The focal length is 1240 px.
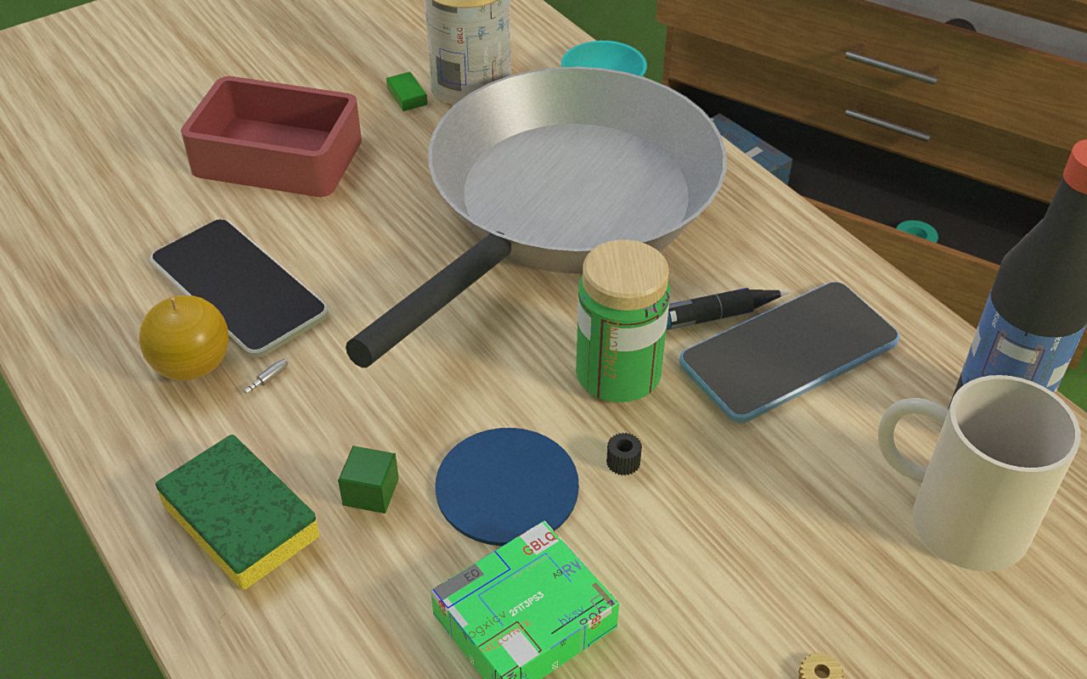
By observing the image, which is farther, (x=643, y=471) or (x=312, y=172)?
(x=312, y=172)

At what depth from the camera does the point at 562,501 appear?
31.85 inches

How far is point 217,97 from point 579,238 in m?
0.341

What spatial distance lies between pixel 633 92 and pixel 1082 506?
49.9cm

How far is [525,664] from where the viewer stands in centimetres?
70.0

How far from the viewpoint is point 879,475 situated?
83.0 centimetres

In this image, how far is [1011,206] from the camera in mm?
1907

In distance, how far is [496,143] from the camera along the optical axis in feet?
3.520

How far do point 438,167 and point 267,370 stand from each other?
0.744ft

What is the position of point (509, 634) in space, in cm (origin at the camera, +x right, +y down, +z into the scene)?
(-2.0, 16.9, 71.3)

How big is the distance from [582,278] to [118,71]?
1.865 feet

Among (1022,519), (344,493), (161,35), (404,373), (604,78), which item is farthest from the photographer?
(161,35)

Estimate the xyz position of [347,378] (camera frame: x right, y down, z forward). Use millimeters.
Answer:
(-140, 28, 889)

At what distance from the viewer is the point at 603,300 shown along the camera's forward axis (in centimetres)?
80.5

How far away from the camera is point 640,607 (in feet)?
2.489

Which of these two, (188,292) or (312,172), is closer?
(188,292)

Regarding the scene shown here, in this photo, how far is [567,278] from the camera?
96.2 cm

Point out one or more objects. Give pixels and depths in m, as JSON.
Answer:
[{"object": "plug", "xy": [268, 374], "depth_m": 0.881}, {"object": "jar", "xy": [622, 320], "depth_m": 0.808}]
